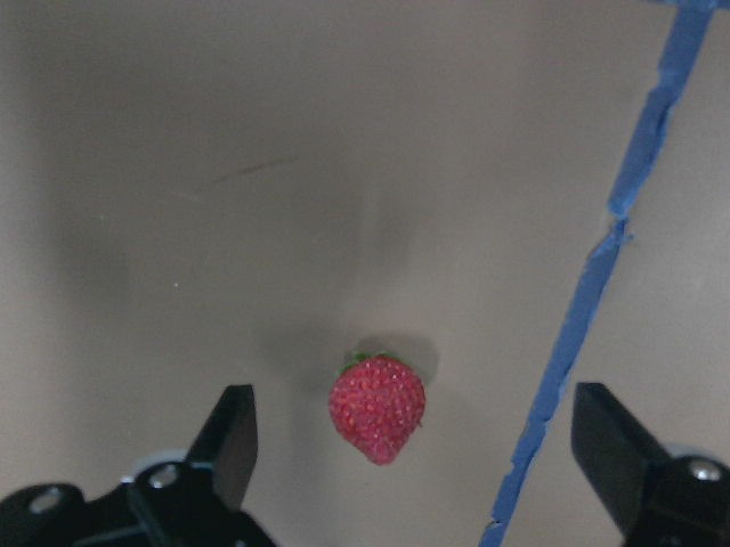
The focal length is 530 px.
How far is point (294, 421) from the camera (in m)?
0.195
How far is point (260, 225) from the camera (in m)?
0.158
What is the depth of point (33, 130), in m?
0.142
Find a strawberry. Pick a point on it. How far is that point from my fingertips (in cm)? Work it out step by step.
Where the fingertips would meet: pixel (411, 401), depth ≈ 15.9 cm
Strawberry: pixel (376, 396), depth ≈ 16.4 cm
Forward = object depth - fingertip depth = 16.4 - 15.9 = 0.5 cm
Right of the fingertips ≈ -1.0 cm
Down from the fingertips ≈ 0.0 cm
Straight-line distance = sqrt(forward^2 + right^2 + down^2) = sqrt(0.5^2 + (-1.0)^2 + 0.0^2) = 1.1 cm
